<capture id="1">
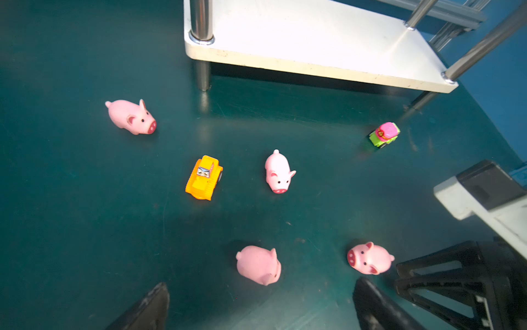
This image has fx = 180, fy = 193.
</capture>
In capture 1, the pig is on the left.
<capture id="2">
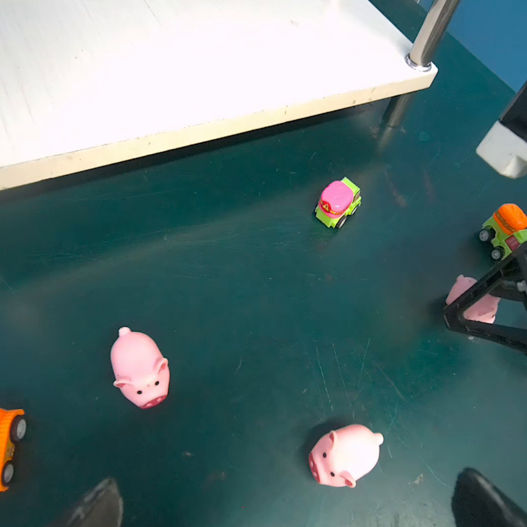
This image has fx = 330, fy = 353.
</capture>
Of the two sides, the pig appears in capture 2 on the right.
